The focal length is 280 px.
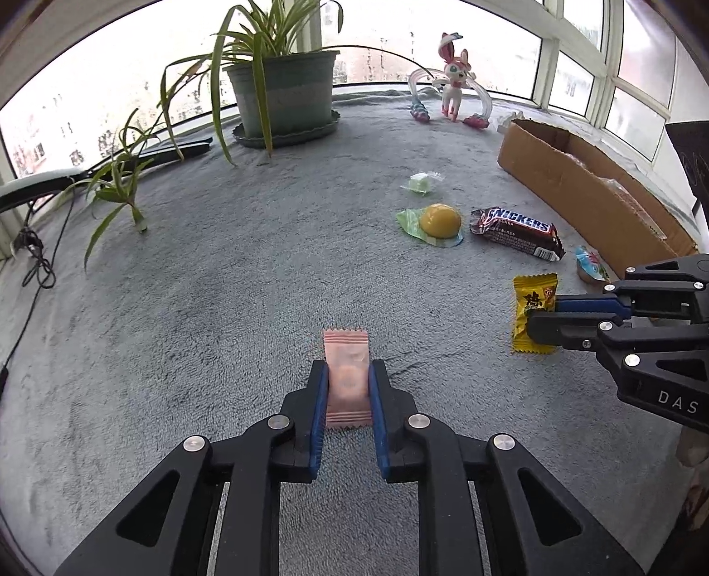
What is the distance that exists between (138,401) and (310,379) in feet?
0.347

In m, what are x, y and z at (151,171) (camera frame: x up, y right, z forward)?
(0.174, -0.294, 0.302)

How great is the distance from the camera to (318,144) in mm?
303

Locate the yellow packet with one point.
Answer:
(532, 290)

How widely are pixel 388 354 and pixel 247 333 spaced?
0.075 m

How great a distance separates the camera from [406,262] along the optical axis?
0.175 meters

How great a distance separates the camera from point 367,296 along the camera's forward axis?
0.158 meters

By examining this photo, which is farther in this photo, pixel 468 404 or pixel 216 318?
pixel 216 318

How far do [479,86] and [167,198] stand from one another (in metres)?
0.533

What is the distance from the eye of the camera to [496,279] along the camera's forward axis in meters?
0.167

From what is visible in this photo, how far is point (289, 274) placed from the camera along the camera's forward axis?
16.8 centimetres

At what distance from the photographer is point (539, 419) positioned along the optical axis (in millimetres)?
107

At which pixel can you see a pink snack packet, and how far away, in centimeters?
(346, 346), 13.1 centimeters

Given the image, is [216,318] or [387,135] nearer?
[216,318]

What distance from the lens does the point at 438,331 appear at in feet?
0.468

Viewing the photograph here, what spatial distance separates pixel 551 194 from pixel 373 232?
7.84 inches

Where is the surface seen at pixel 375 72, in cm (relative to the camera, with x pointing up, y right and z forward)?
(48.8, 5.0, 49.1)

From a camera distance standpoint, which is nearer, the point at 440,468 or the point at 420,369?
the point at 440,468

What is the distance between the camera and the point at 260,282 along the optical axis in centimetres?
16.4
